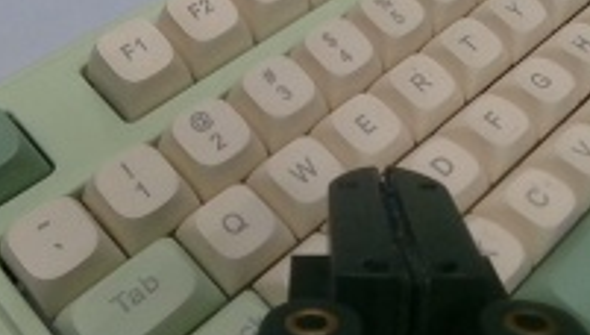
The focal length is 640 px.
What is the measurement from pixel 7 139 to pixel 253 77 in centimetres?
5.2

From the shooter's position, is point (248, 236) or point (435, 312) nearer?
point (435, 312)

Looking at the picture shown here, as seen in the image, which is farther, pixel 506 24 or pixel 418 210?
pixel 506 24

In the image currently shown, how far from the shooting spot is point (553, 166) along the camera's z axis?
5.54 inches

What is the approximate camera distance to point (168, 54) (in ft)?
0.47

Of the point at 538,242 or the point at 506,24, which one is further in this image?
the point at 506,24

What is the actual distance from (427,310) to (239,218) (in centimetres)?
6.2

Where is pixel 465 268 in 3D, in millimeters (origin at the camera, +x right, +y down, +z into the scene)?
(20, 12, 75)

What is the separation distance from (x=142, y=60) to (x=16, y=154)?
3.4 cm

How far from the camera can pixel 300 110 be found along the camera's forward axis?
0.14 meters

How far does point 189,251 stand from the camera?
0.13 metres

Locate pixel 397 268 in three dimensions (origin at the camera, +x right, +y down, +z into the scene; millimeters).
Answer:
(12, 12, 76)

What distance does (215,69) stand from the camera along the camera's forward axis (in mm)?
154

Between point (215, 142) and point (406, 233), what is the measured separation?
0.205 feet

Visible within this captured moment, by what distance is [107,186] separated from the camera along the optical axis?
127mm

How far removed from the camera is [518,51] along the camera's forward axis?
0.534 feet

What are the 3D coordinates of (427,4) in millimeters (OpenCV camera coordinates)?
(34, -42, 164)

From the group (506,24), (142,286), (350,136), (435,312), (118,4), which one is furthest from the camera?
(118,4)

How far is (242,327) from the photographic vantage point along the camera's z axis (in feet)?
0.38

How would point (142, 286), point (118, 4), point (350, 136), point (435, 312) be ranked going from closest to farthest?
point (435, 312)
point (142, 286)
point (350, 136)
point (118, 4)

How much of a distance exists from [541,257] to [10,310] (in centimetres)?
10.6

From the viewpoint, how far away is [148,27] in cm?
14.6

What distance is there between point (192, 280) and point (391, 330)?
0.06 metres
